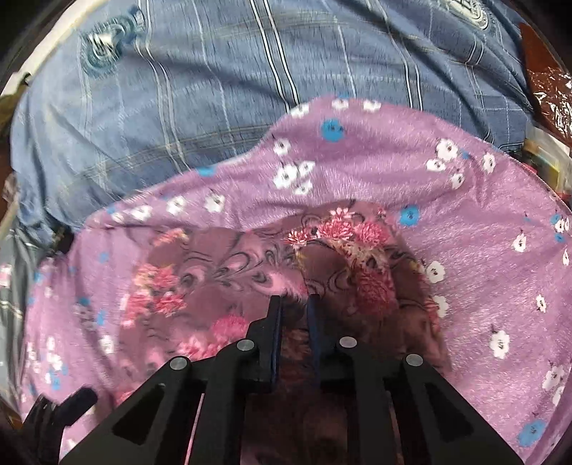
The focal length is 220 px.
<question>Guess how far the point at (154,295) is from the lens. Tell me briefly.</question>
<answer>The depth of the point at (154,295) is 13.6 cm.</answer>
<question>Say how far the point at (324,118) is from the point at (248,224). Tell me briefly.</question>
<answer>The point at (248,224) lies at a distance from the point at (324,118) of about 12.4 cm.</answer>
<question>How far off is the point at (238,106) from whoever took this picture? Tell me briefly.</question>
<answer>Looking through the camera, the point at (238,106) is about 20.7 cm away.</answer>
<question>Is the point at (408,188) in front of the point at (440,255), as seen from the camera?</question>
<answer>No.</answer>
